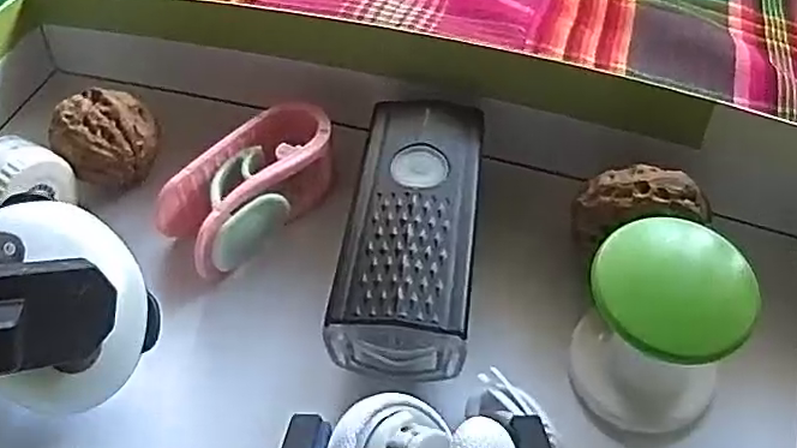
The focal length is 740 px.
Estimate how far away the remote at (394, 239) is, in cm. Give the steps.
Physical size ≈ 2.6 cm
Edges: (345, 236), (473, 246)
Size in the image = √((473 − 345)² + (246 − 236)²) = 128 px
Distance = focal length × physical size / size in the image = 740 × 2.6 / 128 = 15.0 cm
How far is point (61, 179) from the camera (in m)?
0.169
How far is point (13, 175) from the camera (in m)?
0.155
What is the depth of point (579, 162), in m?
0.182
